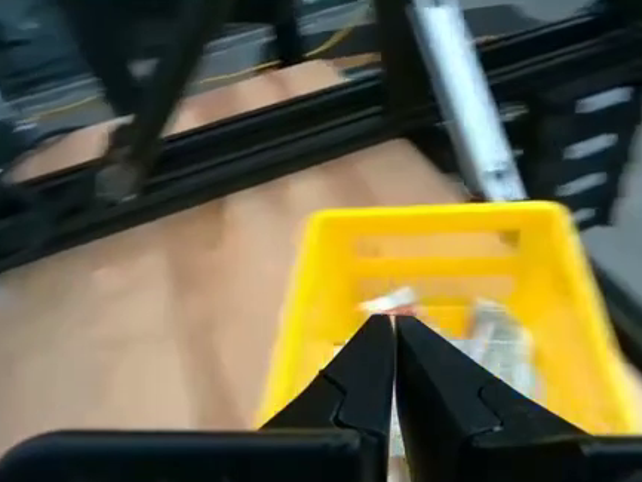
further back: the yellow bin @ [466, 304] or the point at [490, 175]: the point at [490, 175]
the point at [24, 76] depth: 292.4cm
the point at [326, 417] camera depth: 6.2cm
